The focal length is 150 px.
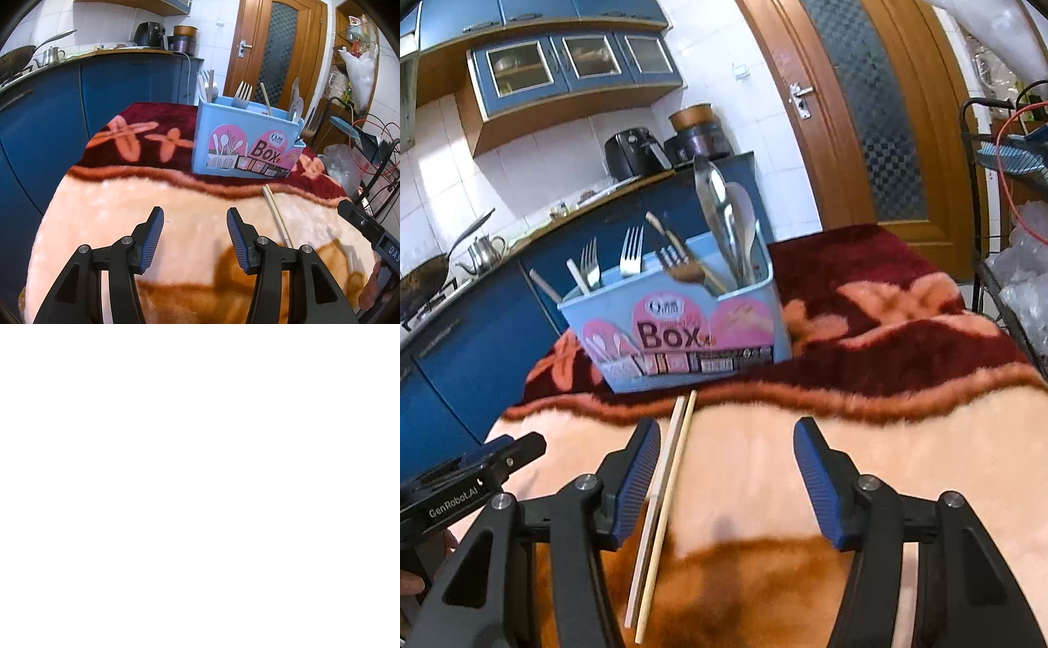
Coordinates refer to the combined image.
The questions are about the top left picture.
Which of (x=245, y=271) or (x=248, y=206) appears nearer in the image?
(x=245, y=271)

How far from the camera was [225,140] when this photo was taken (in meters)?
0.195

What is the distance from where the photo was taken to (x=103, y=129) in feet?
0.930

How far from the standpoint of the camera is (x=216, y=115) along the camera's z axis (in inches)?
6.87

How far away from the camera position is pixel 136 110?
0.383m

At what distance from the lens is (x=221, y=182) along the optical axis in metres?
0.220

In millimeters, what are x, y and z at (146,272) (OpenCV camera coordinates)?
(-47, 94, 113)

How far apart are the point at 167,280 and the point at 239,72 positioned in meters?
1.468

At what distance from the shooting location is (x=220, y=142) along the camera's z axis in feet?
0.643

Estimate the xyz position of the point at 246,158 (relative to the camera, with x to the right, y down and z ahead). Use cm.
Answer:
(7.2, -1.7, 21.3)

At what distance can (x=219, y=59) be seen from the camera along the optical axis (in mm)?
1194

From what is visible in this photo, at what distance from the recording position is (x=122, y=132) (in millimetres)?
286

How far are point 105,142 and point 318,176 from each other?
451mm

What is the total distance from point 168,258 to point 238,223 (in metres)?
0.080

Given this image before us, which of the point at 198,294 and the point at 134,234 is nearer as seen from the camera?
the point at 134,234

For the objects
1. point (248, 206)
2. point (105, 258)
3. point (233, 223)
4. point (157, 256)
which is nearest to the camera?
point (105, 258)

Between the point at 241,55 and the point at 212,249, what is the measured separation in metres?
1.451
